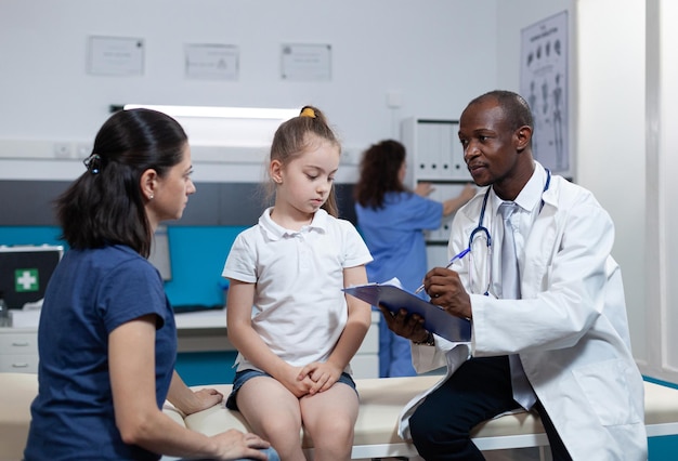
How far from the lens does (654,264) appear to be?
327 cm

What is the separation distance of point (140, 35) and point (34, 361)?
204 cm

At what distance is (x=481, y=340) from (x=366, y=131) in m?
3.42

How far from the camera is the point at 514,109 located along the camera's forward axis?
6.29 feet

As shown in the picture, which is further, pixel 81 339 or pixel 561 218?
pixel 561 218

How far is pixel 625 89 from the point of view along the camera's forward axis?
3.66 m

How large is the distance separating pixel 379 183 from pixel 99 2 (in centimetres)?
192

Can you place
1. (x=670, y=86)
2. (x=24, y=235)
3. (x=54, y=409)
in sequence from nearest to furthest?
(x=54, y=409) → (x=670, y=86) → (x=24, y=235)

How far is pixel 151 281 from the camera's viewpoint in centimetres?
126

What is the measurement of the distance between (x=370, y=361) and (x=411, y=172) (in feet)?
4.46

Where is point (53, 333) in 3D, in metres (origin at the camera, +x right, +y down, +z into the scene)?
(-0.45, 0.16, 1.28)

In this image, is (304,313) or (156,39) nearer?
(304,313)

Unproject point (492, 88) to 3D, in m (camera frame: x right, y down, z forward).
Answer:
(0.99, -0.92, 5.18)

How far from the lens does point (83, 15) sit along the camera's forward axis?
15.1 ft

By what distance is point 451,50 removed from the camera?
5148mm

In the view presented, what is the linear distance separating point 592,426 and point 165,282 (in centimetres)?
312

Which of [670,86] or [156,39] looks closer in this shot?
[670,86]

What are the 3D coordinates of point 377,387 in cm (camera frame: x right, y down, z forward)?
(10, 42, 213)

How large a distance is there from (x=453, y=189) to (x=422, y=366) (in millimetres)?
3057

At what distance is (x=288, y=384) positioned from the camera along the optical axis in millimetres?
1762

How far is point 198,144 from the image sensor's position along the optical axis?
4.73 m

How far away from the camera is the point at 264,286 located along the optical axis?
6.11 ft

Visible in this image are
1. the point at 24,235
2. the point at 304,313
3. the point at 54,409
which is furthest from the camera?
the point at 24,235
